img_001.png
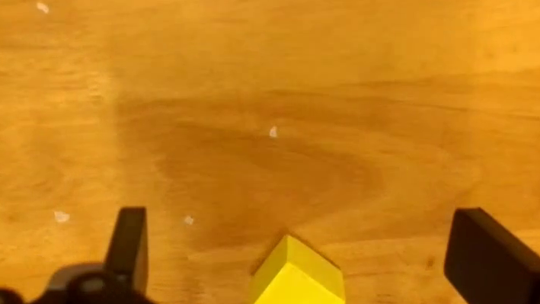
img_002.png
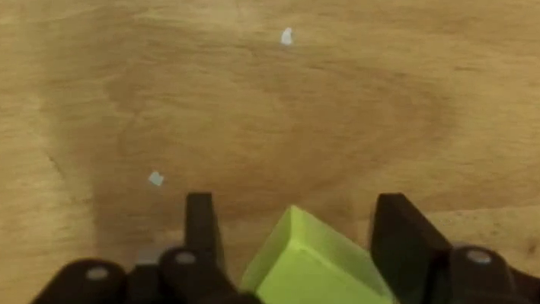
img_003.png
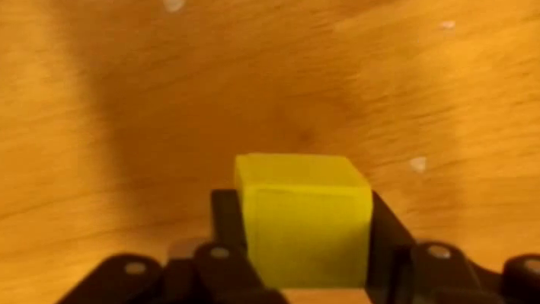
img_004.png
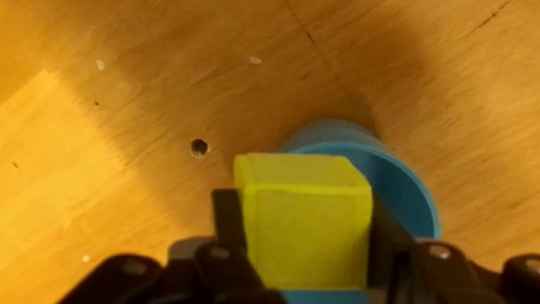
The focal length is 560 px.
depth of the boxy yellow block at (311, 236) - 6.0 in
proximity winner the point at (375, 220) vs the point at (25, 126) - The point at (375, 220)
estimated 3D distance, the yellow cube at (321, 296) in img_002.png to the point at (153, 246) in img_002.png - 2.2 in
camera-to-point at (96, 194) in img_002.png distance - 6.7 in
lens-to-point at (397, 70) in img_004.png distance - 11.0 in
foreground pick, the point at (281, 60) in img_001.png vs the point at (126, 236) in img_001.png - The point at (126, 236) in img_001.png
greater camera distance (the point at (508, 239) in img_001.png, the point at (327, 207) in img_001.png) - The point at (327, 207) in img_001.png
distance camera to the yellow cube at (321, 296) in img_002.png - 5.9 in
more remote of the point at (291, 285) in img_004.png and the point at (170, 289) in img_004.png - The point at (291, 285) in img_004.png
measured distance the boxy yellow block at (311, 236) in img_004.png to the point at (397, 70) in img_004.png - 5.9 in
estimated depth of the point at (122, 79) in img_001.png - 9.9 in
